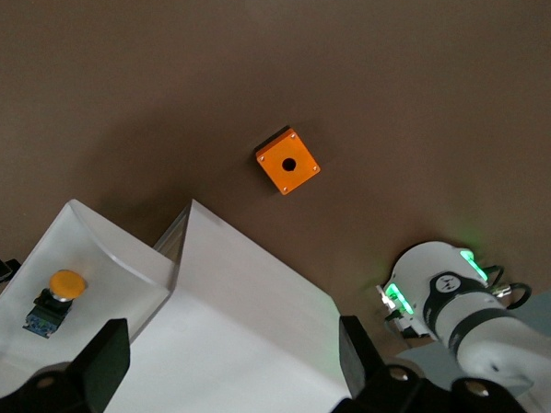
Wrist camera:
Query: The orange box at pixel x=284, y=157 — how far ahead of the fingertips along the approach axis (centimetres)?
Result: 40.4cm.
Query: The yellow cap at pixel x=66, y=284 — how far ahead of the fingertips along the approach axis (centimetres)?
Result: 22.3cm.
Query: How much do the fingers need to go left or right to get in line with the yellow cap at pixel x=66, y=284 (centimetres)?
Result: Left: 19.9cm.
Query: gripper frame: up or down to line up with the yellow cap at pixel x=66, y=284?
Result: Down.
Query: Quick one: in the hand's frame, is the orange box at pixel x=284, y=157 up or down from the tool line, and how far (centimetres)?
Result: Up: 7.0cm.
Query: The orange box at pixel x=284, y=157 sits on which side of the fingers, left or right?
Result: Right.
